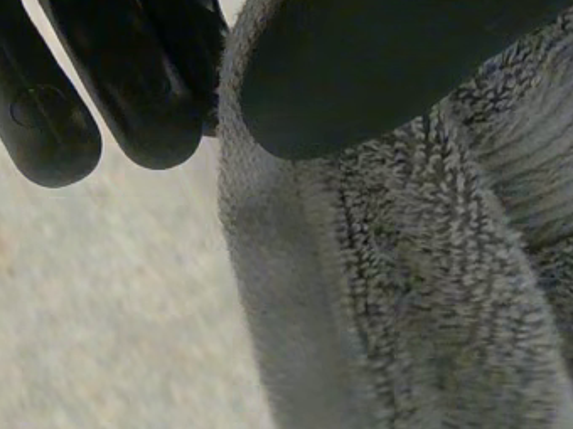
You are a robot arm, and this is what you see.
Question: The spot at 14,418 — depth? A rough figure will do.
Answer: It's 24 in away.

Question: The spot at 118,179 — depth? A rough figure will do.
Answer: It's 26 in away.

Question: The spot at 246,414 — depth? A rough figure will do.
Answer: It's 27 in away.

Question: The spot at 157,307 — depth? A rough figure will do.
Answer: It's 26 in away.

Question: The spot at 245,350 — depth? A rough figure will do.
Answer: It's 27 in away.

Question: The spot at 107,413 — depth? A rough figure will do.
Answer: It's 25 in away.

